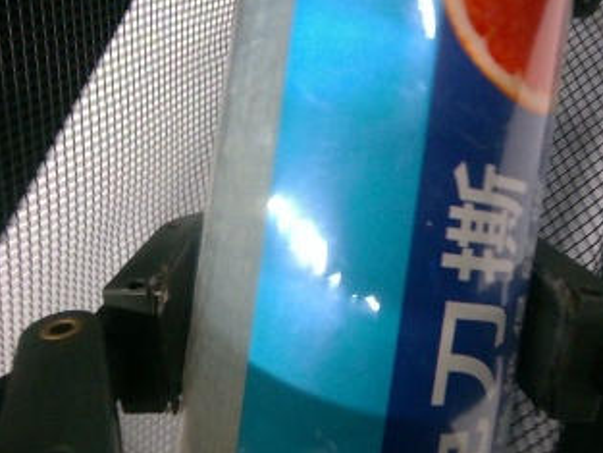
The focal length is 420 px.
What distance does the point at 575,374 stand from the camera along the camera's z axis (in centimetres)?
6.9

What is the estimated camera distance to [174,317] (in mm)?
71

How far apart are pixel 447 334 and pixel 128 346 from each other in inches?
1.98

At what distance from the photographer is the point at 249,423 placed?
0.200 feet

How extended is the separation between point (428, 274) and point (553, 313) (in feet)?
0.096

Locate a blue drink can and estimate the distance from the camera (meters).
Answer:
(392, 214), 0.056 meters

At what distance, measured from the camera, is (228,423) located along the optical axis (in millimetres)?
63

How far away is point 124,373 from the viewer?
71mm

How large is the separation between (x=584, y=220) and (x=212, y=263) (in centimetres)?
13.5

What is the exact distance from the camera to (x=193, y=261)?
0.261 ft

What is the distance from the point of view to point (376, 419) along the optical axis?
2.29 inches

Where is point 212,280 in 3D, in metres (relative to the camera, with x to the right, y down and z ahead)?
(-0.014, 0.009, 0.066)

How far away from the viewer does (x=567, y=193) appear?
0.491 ft

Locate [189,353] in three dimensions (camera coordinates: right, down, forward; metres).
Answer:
(-0.019, 0.022, 0.072)
